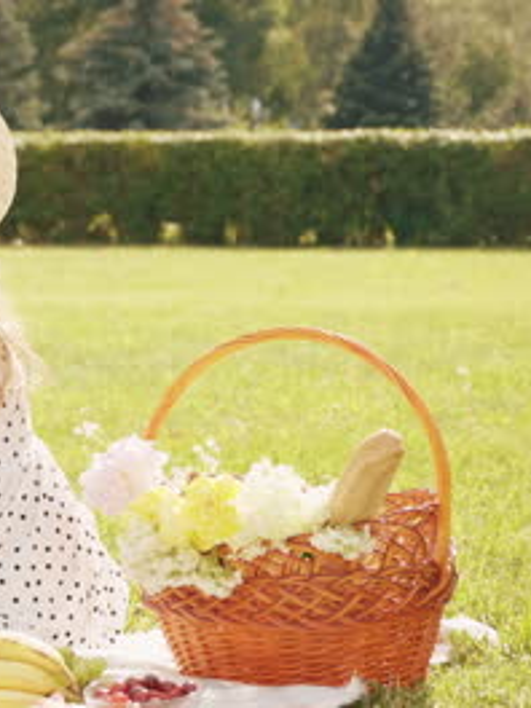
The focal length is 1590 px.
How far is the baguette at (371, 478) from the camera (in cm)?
345.7
